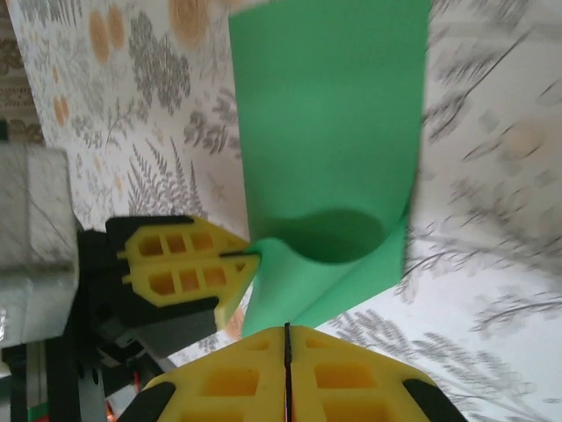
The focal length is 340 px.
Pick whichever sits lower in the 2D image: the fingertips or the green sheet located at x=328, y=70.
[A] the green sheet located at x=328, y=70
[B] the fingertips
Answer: [B] the fingertips
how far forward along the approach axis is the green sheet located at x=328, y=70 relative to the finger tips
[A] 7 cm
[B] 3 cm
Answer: [A] 7 cm
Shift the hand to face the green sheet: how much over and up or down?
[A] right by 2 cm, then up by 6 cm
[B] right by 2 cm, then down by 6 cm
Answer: [A] right by 2 cm, then up by 6 cm
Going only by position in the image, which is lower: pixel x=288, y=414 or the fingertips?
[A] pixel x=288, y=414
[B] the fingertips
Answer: [A] pixel x=288, y=414
